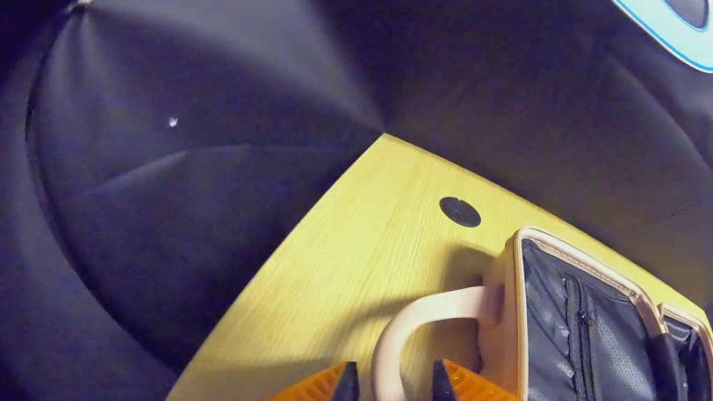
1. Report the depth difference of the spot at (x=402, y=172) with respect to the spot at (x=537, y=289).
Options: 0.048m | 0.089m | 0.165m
0.165m
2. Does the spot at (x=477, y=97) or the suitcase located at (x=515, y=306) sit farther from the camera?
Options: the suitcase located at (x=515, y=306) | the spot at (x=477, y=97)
the spot at (x=477, y=97)
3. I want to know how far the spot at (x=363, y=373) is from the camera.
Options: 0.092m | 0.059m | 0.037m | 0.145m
0.145m
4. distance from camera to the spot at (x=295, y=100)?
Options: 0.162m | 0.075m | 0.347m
0.347m
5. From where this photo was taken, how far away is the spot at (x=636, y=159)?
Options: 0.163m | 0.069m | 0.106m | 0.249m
0.249m
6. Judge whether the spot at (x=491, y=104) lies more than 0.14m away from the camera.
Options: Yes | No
Yes
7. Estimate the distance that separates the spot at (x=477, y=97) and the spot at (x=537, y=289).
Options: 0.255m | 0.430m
0.255m
